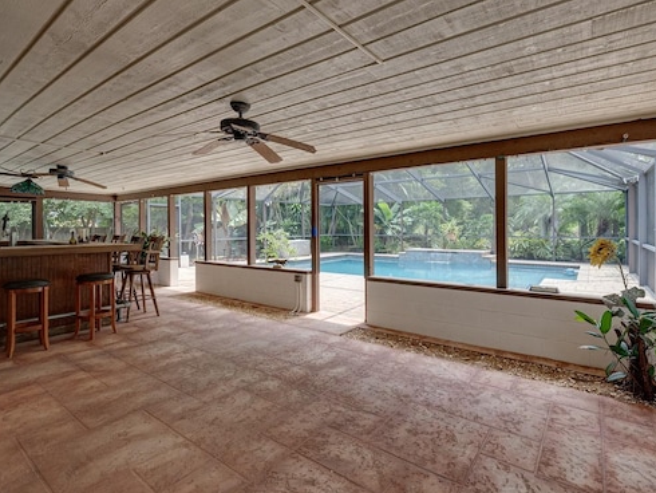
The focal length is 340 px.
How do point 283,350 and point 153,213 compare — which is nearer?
point 283,350

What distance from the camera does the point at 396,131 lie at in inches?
139

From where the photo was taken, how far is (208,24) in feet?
5.53

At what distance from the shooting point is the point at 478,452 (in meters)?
1.95

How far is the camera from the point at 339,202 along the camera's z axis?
1144cm

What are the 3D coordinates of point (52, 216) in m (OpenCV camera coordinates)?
(-7.45, -0.83, 9.99)

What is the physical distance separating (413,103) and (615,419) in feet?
8.86

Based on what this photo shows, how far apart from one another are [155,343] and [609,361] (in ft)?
15.4

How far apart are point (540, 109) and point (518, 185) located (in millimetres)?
6092

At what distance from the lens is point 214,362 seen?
11.4ft

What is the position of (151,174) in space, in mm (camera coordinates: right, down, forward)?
(-3199, -1321, 6596)

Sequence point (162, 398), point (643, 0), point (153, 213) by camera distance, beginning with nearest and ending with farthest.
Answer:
point (643, 0) → point (162, 398) → point (153, 213)

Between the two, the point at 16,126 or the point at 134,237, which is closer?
the point at 16,126

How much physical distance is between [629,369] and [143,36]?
157 inches

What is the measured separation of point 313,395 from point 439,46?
252 cm

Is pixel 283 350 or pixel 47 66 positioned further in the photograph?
pixel 283 350

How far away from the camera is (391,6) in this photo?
149 centimetres

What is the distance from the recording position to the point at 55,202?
960 cm

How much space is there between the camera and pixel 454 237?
9.67 meters

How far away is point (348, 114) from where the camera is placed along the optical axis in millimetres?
3009

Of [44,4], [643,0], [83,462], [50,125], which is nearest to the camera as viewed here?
[643,0]

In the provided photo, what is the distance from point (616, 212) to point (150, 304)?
33.4ft

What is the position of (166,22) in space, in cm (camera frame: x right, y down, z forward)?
(-75, -106, 169)
